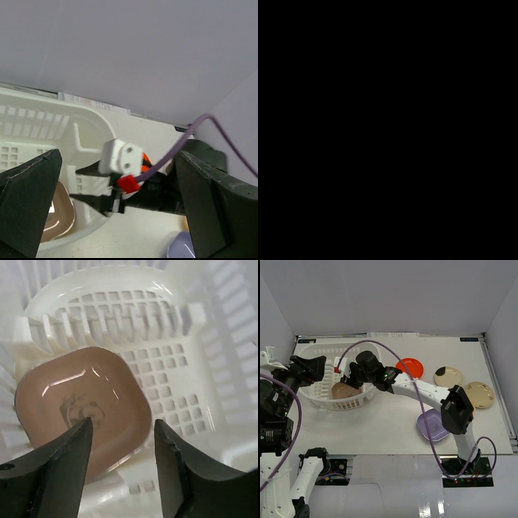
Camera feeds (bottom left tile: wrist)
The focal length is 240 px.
Distance from the jaw tips to the bin seen at <230, 369> along the approach axis?
A) 7.0 cm B) 16.1 cm C) 10.6 cm
B
How far to the left or right of where the gripper is pointing is the bin seen at <230, 369>?
A) left 14.3 cm B) right 14.3 cm
B
